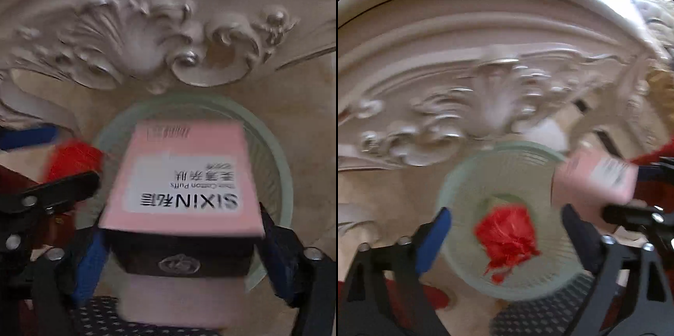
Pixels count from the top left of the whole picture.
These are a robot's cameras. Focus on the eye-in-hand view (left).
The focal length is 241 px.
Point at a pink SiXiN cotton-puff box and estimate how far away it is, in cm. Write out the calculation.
Location: (184, 176)
Opposite edges: (115, 177), (253, 179)
Apparent size = sqrt((253 - 115)**2 + (179 - 177)**2) = 138 px
Physical size ~ 6.2 cm
Distance = focal length * physical size / apparent size = 241 * 6.2 / 138 = 10.8 cm
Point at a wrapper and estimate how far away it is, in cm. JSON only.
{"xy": [75, 156], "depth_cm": 17.6}
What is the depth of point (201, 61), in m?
0.192
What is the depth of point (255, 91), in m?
0.516
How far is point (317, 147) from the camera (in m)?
0.433
